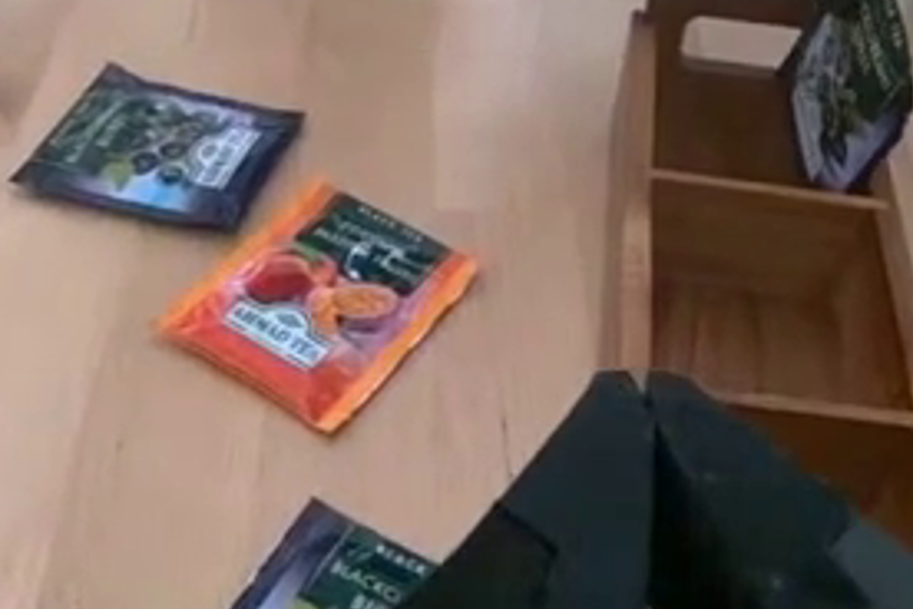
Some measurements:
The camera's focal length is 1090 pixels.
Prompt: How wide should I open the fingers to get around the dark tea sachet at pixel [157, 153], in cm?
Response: Close to 7.6 cm.

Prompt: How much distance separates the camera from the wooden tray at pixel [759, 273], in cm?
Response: Estimated at 32.7 cm.

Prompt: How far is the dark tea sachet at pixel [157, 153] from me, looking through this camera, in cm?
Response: I'd estimate 36.0 cm.

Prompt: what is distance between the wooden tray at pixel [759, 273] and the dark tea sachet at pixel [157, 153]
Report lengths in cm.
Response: Somewhere around 20.0 cm.

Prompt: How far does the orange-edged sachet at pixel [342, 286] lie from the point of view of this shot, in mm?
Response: Looks like 326 mm.

